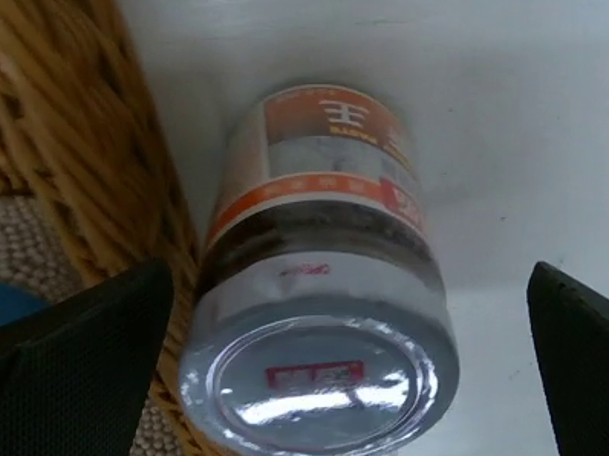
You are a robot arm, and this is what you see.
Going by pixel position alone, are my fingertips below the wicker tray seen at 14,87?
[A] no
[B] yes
B
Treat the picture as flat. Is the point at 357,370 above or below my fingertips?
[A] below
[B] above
A
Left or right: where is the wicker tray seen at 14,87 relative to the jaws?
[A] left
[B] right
A
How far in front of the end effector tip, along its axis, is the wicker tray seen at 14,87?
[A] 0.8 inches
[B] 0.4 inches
B
